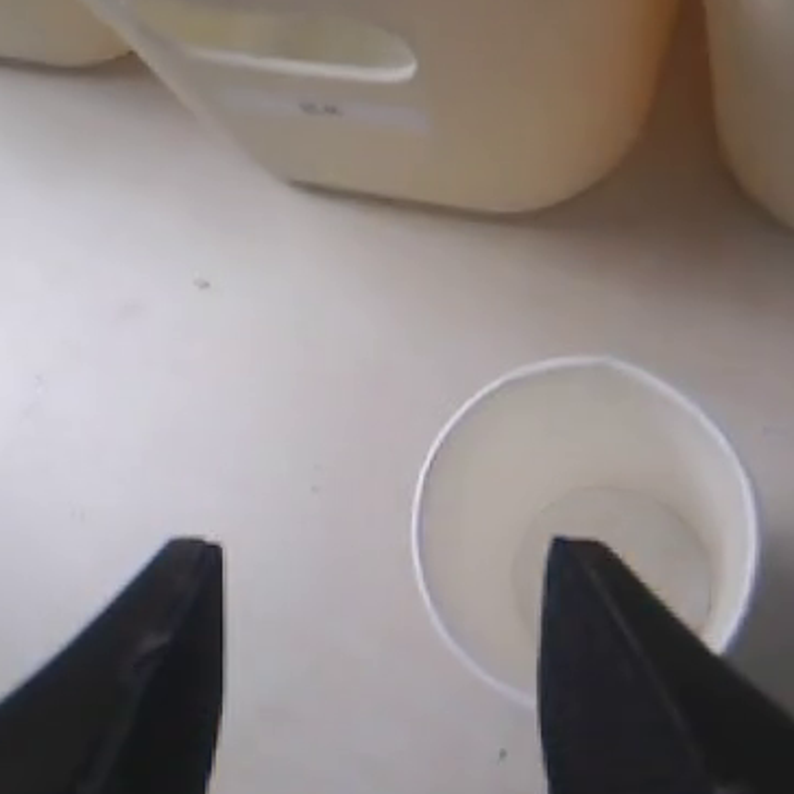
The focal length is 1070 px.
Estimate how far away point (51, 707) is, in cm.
8.1
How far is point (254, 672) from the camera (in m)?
0.315
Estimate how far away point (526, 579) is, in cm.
30.2
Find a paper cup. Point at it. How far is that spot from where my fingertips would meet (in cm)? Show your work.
Where the fingertips would meet: pixel (386, 613), depth ≈ 12.0 cm
Paper cup: pixel (576, 448), depth ≈ 29.1 cm
Forward = object depth - fingertip depth = 29.1 - 12.0 = 17.1 cm
Right of the fingertips ≈ 5.1 cm
Down from the fingertips ≈ 0.1 cm
Distance = √(forward² + right² + down²) = √(17.1² + 5.1² + 0.1²) = 17.8 cm
